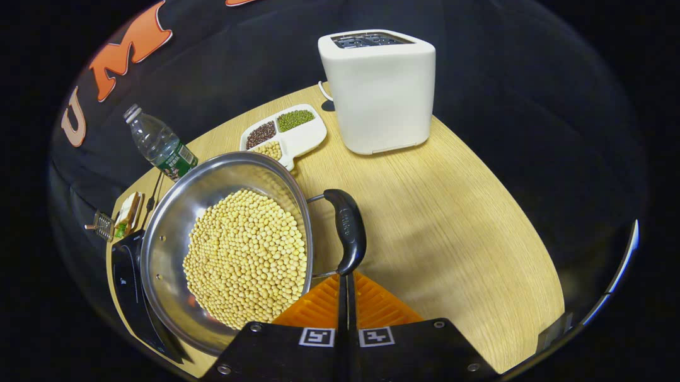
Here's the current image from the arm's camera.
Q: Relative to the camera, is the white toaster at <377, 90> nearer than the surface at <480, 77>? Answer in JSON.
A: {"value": true}
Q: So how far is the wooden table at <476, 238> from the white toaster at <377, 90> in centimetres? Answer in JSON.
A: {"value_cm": 20.5}
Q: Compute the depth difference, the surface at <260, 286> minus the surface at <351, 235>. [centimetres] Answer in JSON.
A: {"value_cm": 5.3}
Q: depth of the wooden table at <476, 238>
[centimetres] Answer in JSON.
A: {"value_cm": 17.3}
